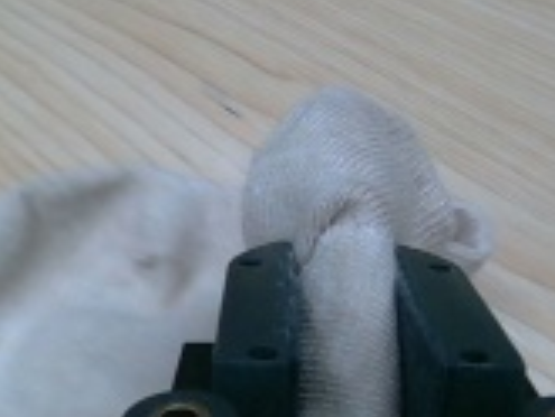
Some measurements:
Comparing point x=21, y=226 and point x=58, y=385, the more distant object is point x=21, y=226.
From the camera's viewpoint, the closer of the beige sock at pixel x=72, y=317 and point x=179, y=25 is the beige sock at pixel x=72, y=317.
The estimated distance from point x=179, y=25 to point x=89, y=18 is 2.9cm.
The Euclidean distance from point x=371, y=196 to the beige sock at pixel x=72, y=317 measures 8.6cm.
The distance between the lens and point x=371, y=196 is 10.6cm.
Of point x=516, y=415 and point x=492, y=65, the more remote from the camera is point x=492, y=65.
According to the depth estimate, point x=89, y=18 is 23.9cm from the camera.
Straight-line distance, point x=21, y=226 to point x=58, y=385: 4.2cm.
